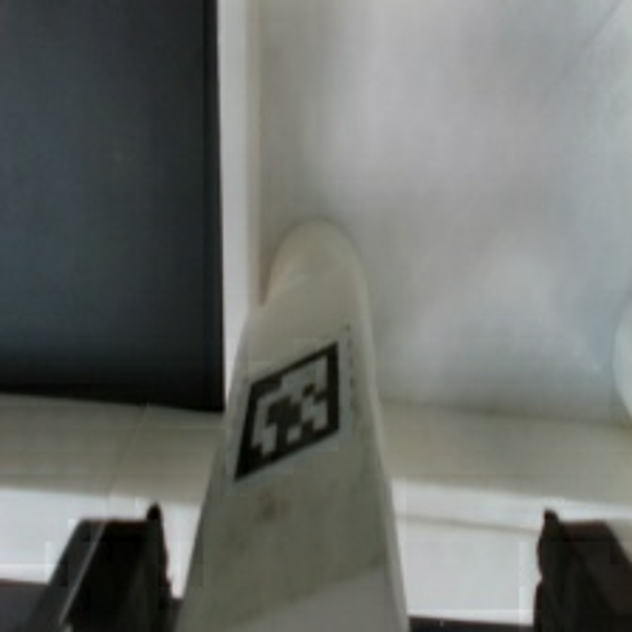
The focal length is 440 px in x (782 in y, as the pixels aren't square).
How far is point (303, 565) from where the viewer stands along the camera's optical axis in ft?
0.208

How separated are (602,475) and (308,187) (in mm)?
103

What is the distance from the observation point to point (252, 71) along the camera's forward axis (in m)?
0.117

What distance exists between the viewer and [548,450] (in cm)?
14.3

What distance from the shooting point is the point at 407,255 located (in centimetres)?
14.2

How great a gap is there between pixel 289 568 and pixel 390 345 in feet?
0.298

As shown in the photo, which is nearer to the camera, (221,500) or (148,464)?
(221,500)

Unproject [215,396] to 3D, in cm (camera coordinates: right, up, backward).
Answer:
(-3.7, -1.7, -15.7)

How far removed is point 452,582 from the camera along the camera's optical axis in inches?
5.45

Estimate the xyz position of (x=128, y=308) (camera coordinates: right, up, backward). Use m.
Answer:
(-0.065, 0.000, -0.150)

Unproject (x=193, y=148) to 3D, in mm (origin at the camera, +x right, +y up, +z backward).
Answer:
(-39, 28, -138)

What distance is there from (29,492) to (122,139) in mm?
66

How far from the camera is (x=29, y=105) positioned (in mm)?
135

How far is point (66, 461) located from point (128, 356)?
0.026m

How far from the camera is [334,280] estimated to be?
0.381 feet

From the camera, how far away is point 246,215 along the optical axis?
0.113 m

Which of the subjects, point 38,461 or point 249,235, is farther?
point 38,461

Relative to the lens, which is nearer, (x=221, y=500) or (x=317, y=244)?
(x=221, y=500)

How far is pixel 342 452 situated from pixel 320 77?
0.247ft

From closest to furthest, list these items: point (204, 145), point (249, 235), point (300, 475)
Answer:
1. point (300, 475)
2. point (249, 235)
3. point (204, 145)

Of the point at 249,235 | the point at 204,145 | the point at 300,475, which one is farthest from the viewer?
the point at 204,145

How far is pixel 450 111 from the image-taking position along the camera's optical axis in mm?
131

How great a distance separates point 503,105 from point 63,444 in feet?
0.486
